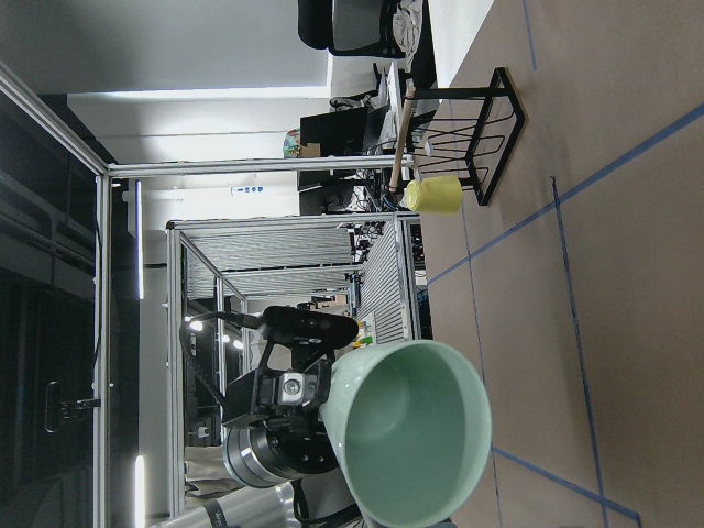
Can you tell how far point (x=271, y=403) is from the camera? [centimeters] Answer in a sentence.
Point (x=271, y=403) is at a depth of 34.1 cm.

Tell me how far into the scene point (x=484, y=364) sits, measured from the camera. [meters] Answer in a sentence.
The camera is separated from point (x=484, y=364) by 1.067 m.

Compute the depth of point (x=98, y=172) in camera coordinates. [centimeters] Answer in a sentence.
From the viewpoint of this photo, point (x=98, y=172) is 140.1 cm away.

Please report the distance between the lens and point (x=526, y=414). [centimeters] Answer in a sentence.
The estimated depth of point (x=526, y=414) from the camera is 87.7 cm.

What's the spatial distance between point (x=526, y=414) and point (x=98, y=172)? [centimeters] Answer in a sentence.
Point (x=98, y=172) lies at a distance from point (x=526, y=414) of about 124.0 cm.

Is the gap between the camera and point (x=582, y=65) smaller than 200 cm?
Yes

